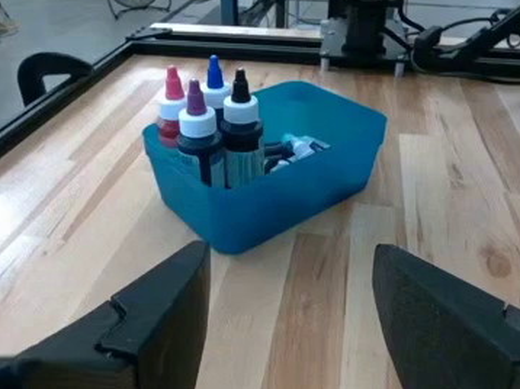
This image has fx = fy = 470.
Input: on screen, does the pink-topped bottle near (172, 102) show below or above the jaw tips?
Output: above
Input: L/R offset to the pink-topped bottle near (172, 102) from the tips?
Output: 7.8 cm left
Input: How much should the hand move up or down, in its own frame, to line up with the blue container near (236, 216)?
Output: 8.0 cm down
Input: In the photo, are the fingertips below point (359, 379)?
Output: no
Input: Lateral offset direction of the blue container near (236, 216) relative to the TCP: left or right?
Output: left
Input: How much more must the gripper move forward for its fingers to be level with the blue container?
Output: around 21.2 cm
